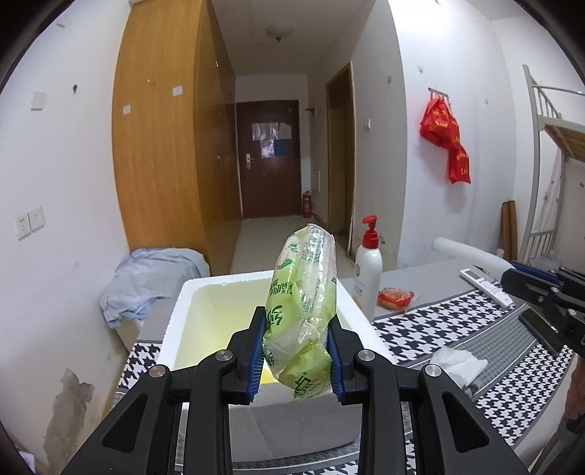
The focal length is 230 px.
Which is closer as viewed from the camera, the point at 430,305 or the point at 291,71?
the point at 430,305

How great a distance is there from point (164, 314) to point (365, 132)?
6.226 ft

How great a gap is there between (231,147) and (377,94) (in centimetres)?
205.3

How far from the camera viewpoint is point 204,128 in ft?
4.140

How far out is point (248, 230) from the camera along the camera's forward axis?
3299 millimetres

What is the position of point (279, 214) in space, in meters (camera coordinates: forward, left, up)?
(3.906, 0.263, 0.690)

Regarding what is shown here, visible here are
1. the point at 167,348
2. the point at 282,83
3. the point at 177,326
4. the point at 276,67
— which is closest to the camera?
the point at 167,348

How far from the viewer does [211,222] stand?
1523mm

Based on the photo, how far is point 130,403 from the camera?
4.5 centimetres

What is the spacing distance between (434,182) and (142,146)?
1887 millimetres

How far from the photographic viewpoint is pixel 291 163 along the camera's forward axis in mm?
3574

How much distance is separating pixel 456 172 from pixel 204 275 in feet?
5.897

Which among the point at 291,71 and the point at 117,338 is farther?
the point at 291,71

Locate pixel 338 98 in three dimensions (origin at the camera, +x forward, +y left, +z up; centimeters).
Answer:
(221.9, -53.2, 189.2)

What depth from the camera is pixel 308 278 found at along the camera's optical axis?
0.108 metres

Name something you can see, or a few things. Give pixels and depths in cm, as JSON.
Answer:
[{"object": "open white foam box", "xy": [204, 303], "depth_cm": 24.5}, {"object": "green plastic-wrapped tissue pack", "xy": [301, 310], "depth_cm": 9.6}, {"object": "red snack packet", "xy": [395, 298], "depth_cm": 42.8}, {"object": "pump bottle", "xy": [369, 270], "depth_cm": 35.3}, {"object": "houndstooth mat", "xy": [439, 329], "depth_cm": 35.5}, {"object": "crumpled white tissue", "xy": [457, 361], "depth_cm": 23.1}]

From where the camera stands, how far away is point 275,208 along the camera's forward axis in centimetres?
385.1

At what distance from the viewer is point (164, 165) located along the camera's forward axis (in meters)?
1.093
